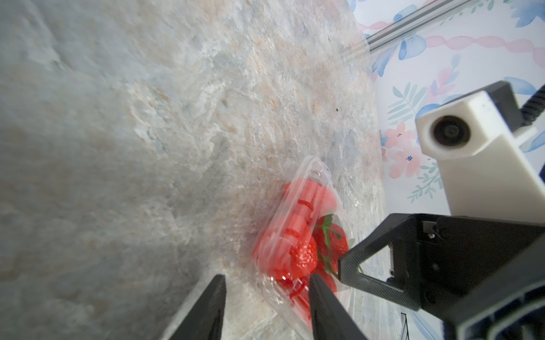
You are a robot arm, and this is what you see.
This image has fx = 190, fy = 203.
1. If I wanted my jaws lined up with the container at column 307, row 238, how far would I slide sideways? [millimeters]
Right by 25 mm
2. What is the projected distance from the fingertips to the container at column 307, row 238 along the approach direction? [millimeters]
Roughly 28 mm
